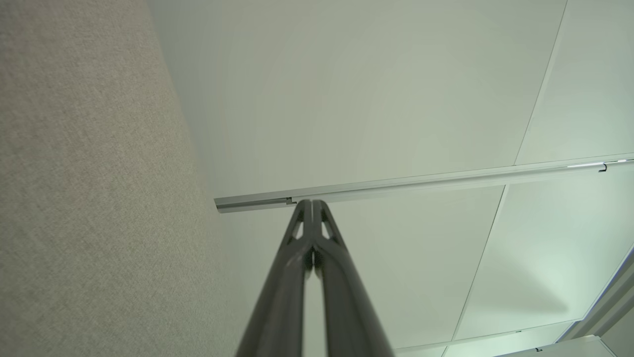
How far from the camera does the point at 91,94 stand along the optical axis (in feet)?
0.618

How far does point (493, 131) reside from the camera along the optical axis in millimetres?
743

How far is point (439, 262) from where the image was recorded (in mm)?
1011

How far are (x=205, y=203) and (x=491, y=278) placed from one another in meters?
1.264

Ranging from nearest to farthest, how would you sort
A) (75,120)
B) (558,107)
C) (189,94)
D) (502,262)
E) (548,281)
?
(75,120) → (189,94) → (558,107) → (502,262) → (548,281)

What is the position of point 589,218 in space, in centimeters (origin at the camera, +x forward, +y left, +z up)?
(96.3, -113.6, -12.4)

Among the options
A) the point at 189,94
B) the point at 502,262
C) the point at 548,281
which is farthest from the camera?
the point at 548,281

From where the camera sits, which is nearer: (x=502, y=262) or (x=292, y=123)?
(x=292, y=123)

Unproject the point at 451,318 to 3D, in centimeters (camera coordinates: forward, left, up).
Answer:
(121.7, -67.8, -65.6)

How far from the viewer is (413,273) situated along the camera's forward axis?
40.54 inches

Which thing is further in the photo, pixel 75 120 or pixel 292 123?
pixel 292 123

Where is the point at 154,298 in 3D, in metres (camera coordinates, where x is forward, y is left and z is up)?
(0.230, 0.158, -0.106)

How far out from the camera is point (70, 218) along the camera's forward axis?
0.515 ft

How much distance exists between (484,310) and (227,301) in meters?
1.354

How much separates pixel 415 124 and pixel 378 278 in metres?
0.649

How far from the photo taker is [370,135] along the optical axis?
28.16 inches

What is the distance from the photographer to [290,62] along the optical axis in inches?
23.70

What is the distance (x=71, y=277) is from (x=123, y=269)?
0.045 metres

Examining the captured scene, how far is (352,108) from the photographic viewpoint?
0.672 m

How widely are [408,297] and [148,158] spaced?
3.811 feet

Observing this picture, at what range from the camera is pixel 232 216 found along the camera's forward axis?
817 mm

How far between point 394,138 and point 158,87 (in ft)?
1.986
